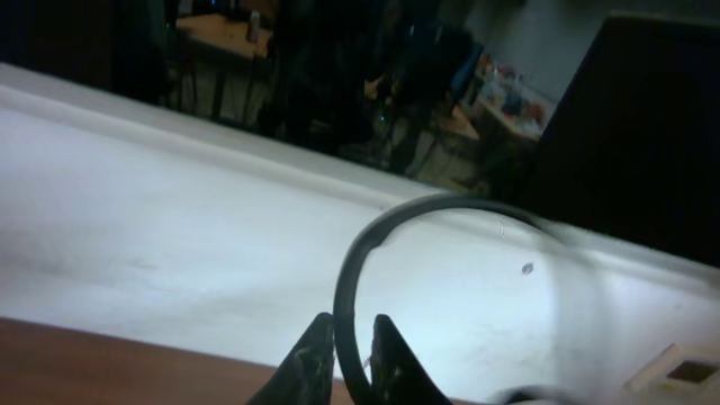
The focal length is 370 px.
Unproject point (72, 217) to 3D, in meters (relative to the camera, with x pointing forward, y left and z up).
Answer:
(0.472, 0.376, -0.019)

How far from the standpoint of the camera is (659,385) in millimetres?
678

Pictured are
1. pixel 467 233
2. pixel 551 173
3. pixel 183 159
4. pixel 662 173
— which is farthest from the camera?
pixel 551 173

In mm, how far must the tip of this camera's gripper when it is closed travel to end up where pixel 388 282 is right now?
451

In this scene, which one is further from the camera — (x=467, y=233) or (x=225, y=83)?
(x=225, y=83)

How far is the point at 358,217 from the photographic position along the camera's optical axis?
1.563 feet

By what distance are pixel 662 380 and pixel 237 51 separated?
87.27 inches

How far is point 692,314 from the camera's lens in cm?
58.9

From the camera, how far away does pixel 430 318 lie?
579 mm

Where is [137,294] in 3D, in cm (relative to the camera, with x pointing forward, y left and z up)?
(54.4, 33.5, -13.6)

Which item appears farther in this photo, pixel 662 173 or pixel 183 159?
pixel 662 173

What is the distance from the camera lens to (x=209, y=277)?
528 mm

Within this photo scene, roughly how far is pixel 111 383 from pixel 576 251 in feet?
2.312

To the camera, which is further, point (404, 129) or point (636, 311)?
point (404, 129)

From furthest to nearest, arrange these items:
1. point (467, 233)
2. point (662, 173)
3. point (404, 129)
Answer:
1. point (404, 129)
2. point (662, 173)
3. point (467, 233)

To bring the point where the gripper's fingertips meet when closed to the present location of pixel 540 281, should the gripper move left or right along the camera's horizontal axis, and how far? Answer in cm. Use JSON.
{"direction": "right", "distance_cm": 26.9}

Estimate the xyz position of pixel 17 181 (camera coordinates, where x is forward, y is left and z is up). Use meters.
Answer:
(0.443, 0.421, 0.027)

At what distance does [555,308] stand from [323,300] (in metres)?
0.365

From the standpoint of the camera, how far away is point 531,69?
7.420 feet

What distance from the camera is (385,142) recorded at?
7.808ft

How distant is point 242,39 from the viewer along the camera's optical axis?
6.741ft

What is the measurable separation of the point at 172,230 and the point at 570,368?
70.7 centimetres

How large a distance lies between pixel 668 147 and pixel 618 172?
136mm

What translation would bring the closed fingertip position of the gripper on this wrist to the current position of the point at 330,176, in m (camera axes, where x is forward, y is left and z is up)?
(0.364, 0.037, 0.068)

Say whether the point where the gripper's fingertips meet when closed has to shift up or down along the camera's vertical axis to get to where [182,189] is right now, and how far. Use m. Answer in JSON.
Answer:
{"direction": "up", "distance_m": 0.051}

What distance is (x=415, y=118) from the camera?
7.761ft

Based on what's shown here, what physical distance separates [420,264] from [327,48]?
1897 millimetres
